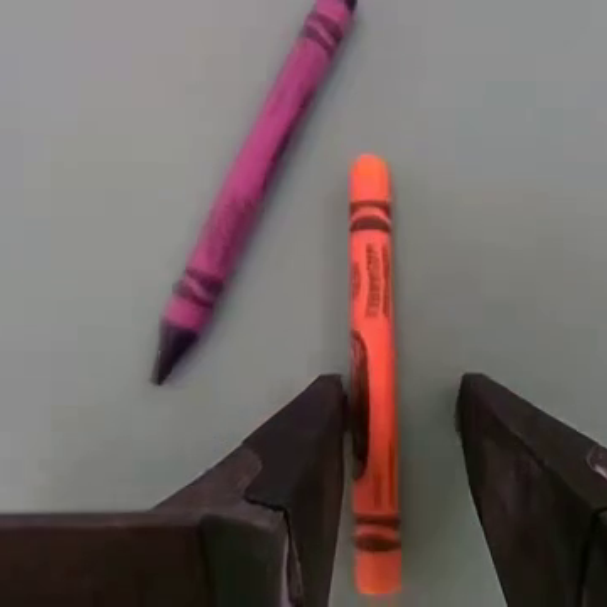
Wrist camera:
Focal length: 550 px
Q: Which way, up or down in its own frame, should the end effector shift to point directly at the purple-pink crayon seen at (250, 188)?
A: up
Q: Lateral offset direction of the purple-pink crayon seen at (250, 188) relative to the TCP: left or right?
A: left
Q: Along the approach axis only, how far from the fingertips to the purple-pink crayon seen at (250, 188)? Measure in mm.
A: around 29 millimeters
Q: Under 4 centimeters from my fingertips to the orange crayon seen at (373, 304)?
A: yes
